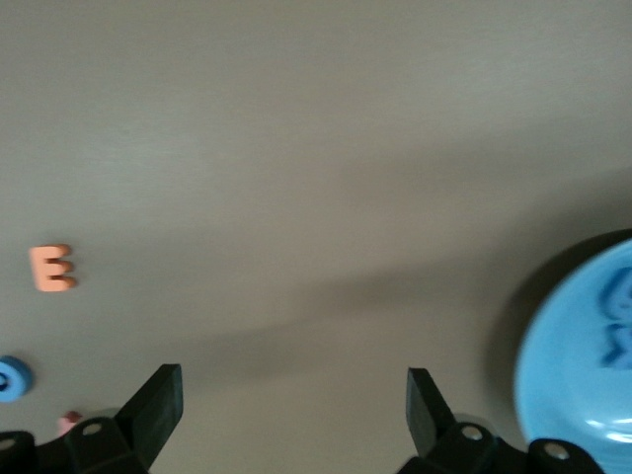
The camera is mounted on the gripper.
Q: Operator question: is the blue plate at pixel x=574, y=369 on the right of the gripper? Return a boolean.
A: True
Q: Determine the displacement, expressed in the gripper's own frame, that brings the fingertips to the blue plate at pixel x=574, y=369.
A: Right 18.8 cm, down 3.6 cm and forward 9.7 cm
